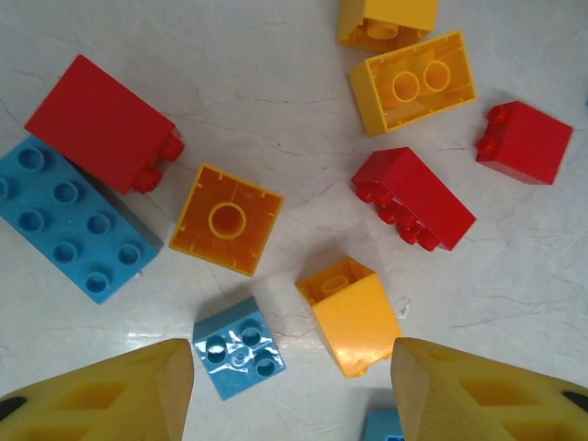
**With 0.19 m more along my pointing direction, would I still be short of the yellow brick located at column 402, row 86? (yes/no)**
No

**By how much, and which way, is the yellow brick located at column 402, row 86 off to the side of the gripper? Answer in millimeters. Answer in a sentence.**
The sideways correction needed to align the end effector with the yellow brick located at column 402, row 86 is 50 mm to the right.

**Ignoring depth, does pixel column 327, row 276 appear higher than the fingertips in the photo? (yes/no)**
Yes.

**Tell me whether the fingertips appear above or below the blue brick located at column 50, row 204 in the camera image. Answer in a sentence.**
In the camera image, the fingertips are below the blue brick located at column 50, row 204.

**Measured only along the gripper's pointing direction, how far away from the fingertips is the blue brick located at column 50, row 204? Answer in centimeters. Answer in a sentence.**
For the fingertips to be even with the blue brick located at column 50, row 204, the arm must advance 5.5 cm.

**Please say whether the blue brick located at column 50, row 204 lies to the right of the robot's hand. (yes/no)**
No

